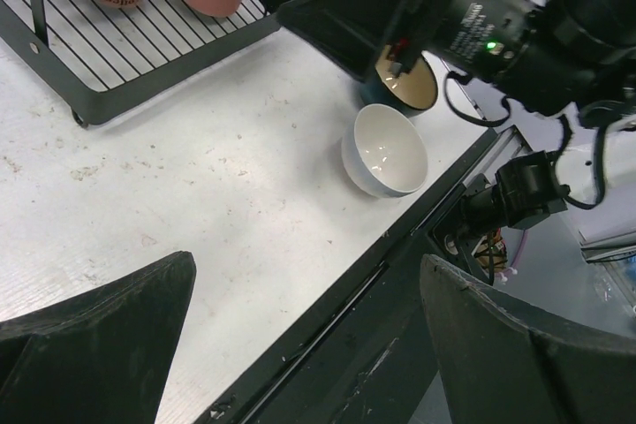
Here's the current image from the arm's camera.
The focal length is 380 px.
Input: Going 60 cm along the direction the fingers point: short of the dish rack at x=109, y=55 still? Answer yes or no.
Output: no
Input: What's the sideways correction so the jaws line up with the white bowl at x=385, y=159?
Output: 8.9 cm right
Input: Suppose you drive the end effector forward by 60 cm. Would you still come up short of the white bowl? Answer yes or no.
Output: no
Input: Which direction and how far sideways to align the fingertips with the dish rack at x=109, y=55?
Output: 20.7 cm left
